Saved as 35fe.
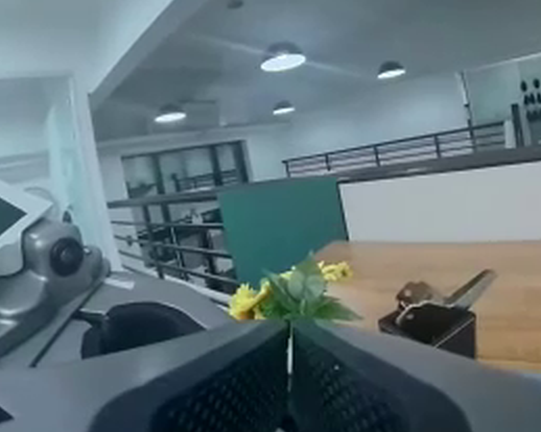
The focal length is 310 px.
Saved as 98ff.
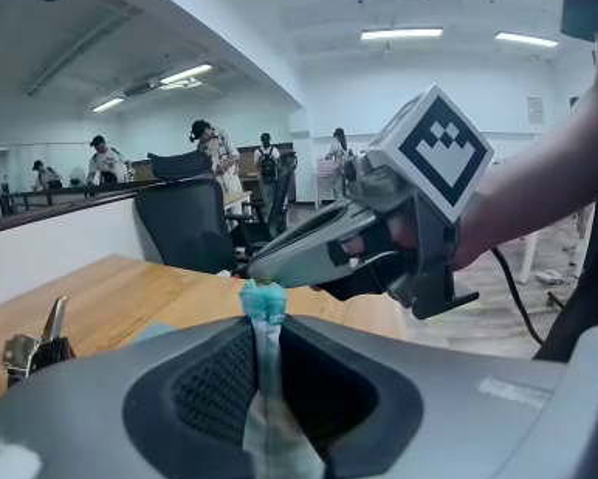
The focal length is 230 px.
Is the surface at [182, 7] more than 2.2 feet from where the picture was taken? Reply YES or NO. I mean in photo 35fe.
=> YES
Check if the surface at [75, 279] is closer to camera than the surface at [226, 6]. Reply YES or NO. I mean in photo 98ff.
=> YES
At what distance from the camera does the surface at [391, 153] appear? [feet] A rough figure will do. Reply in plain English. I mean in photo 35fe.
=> It's roughly 18 feet from the lens.
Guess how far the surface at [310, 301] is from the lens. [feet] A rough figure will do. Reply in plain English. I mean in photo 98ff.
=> The depth is 2 feet.
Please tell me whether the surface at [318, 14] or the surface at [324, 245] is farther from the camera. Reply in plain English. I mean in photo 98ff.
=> The surface at [318, 14], I'd say.
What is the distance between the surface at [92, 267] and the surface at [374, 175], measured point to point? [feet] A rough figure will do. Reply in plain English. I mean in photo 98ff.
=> I get 3 feet.
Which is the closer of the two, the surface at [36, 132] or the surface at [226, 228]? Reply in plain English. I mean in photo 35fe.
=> Should be the surface at [226, 228].
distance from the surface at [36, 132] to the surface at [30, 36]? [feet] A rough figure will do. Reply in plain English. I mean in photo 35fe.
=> I get 4 feet.
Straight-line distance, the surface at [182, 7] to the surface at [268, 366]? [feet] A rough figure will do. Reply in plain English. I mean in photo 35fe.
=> The distance is about 7 feet.
